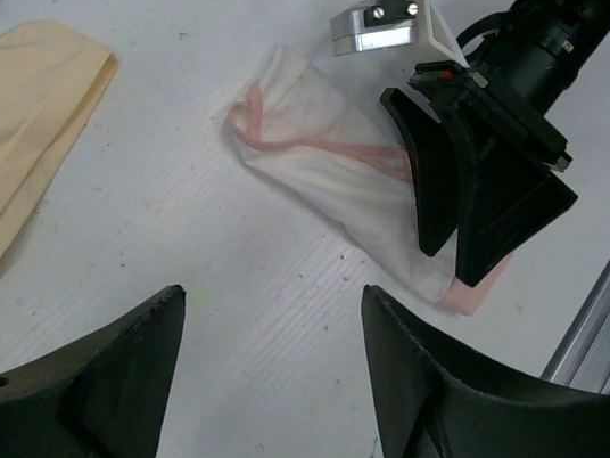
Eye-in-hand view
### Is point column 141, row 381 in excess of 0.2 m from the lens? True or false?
false

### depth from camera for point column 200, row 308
28.0 cm

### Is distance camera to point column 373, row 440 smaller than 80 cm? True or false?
true

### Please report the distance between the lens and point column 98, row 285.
26.3 cm

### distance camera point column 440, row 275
33.2 cm

